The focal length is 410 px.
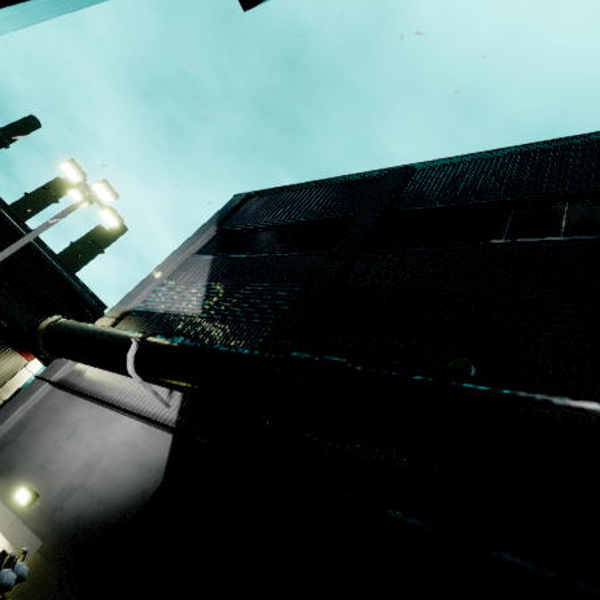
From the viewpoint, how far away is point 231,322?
11335 mm

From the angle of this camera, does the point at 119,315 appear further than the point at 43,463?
Yes

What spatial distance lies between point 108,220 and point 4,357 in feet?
88.1

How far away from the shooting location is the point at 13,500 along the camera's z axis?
10068 mm

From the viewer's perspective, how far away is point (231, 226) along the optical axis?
16724mm

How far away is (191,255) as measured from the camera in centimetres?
1623

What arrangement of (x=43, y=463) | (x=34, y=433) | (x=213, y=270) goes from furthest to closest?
1. (x=213, y=270)
2. (x=34, y=433)
3. (x=43, y=463)

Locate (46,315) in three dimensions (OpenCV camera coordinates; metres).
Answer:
(-20.83, 0.93, 37.19)

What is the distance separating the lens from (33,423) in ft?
40.1

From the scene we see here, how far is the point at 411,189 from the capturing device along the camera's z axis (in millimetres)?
12146

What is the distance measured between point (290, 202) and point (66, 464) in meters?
10.4

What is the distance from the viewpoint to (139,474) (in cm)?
875

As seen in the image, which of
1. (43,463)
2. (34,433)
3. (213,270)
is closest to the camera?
(43,463)

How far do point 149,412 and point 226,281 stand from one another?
4.57 m

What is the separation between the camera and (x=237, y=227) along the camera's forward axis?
16.3 meters

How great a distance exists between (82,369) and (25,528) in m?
4.70

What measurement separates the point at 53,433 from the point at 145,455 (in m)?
3.73

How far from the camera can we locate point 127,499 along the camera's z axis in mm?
8423

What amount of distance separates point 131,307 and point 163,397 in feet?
18.2

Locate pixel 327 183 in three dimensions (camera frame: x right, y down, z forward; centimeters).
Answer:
(106, -452, 1537)

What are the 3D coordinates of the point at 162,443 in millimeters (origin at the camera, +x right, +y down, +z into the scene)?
(-2727, 2830, 9091)
